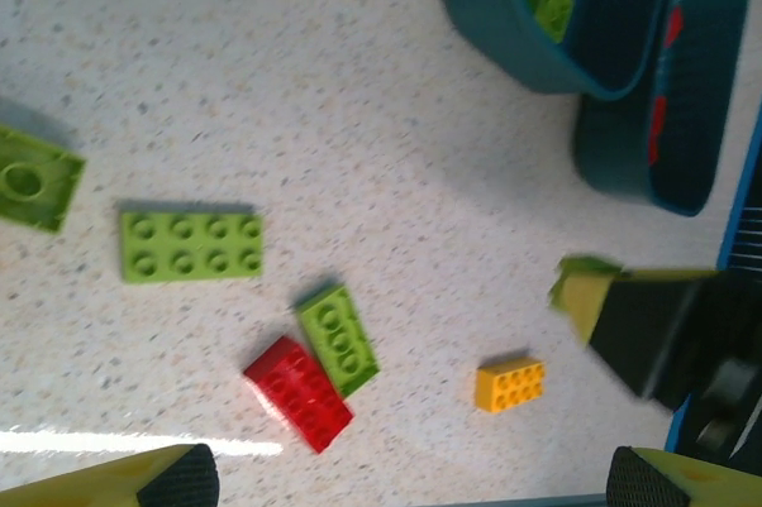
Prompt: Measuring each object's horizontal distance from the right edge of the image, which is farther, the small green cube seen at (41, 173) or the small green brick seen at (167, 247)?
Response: The small green cube

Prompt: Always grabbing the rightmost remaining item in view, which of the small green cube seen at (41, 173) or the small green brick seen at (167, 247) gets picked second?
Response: The small green cube

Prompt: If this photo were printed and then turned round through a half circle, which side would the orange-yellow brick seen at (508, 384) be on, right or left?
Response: Left

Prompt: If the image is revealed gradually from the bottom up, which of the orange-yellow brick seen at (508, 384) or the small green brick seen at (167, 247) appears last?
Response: The small green brick

